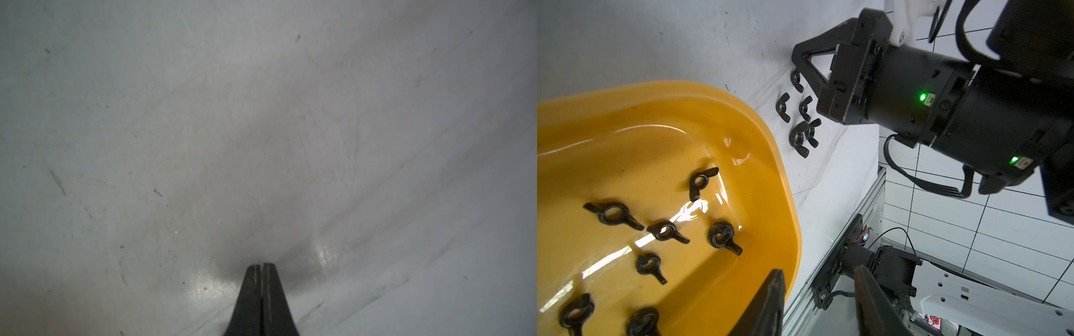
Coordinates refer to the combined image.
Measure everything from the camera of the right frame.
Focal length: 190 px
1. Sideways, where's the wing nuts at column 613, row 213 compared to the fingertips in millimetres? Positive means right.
-109
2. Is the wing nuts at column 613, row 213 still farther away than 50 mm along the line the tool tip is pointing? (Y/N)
N
